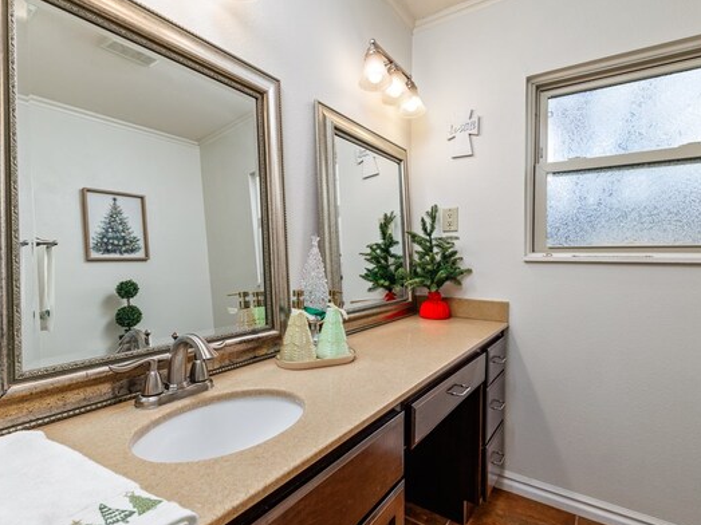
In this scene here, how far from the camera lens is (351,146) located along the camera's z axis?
158 cm

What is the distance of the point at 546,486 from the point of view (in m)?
1.61

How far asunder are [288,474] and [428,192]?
1.63 metres

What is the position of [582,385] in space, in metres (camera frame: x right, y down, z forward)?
(1.02, 0.54, 1.52)

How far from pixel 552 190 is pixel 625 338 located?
0.72 meters

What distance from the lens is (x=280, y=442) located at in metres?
0.66

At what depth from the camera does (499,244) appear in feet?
5.61

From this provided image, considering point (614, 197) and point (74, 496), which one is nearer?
point (74, 496)

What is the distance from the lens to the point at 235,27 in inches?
44.4

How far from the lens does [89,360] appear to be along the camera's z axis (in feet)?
2.67

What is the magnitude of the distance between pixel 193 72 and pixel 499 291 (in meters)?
1.53

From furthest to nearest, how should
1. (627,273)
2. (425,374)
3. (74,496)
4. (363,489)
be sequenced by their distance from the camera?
1. (627,273)
2. (425,374)
3. (363,489)
4. (74,496)

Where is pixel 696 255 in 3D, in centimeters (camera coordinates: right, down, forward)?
(135, -3, 132)

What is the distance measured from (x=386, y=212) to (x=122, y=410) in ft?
4.34

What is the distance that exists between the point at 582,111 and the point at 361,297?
1340mm

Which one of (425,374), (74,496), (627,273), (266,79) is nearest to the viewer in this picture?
(74,496)

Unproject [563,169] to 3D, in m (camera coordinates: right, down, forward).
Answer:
(0.99, -0.43, 1.60)

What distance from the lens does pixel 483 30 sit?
68.7 inches

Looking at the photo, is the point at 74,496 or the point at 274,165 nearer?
the point at 74,496

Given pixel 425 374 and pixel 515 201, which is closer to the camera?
pixel 425 374

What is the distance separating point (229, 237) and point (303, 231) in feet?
1.05

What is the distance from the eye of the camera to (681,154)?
4.43 feet

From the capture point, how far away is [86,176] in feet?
2.75
